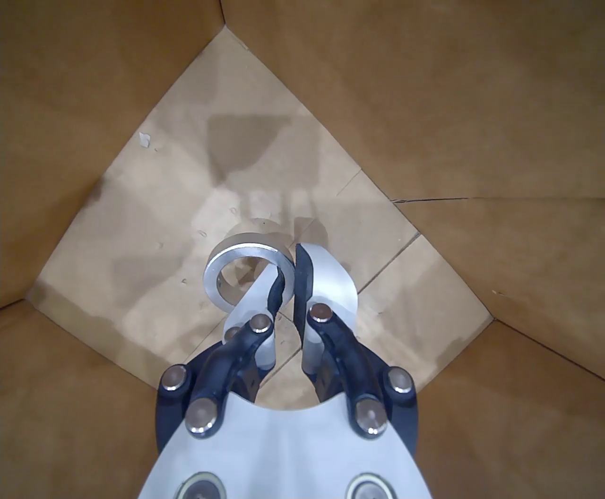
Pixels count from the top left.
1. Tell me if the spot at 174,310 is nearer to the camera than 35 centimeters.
yes
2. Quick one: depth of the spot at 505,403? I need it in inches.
6.0 inches
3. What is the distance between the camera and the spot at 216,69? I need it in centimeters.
12.8 centimeters
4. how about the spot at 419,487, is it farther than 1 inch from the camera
yes
